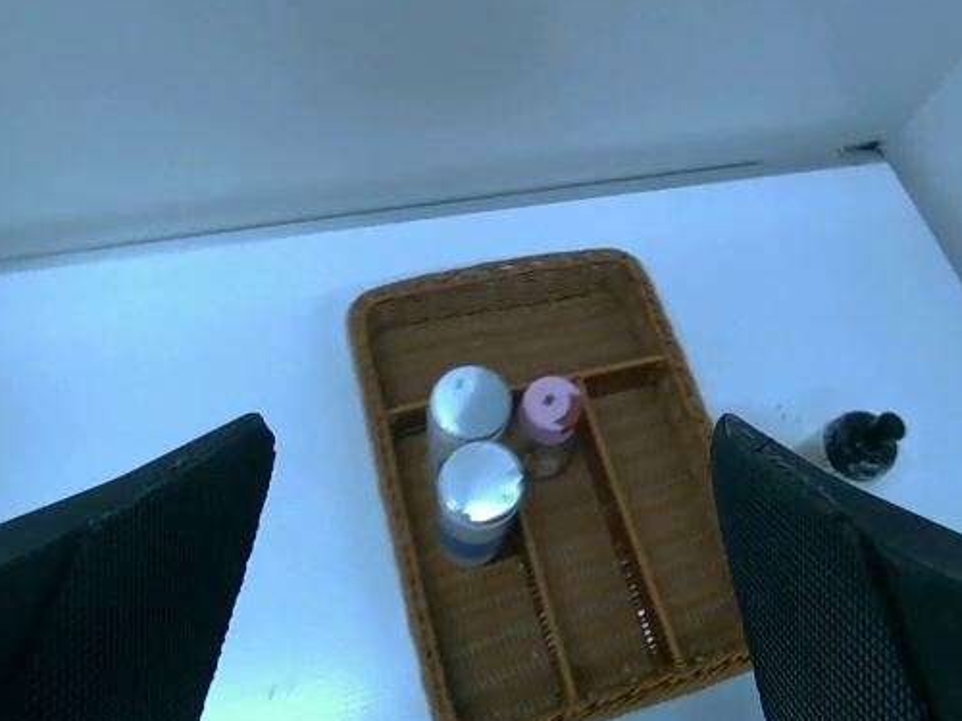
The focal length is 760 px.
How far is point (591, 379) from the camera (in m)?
0.686
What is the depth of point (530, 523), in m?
0.659
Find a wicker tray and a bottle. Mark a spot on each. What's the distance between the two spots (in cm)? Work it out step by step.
Wicker tray: pixel (601, 618), depth ≈ 63.0 cm
Bottle: pixel (857, 441), depth ≈ 62.5 cm
Offset in the image plane ≈ 25.9 cm
Depth offset = 63.0 − 62.5 = 0.5 cm
Total distance = √(offset in the image plane² + depth offset²) = √(25.9² + 0.5²) = 25.9 cm
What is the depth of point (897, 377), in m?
0.794
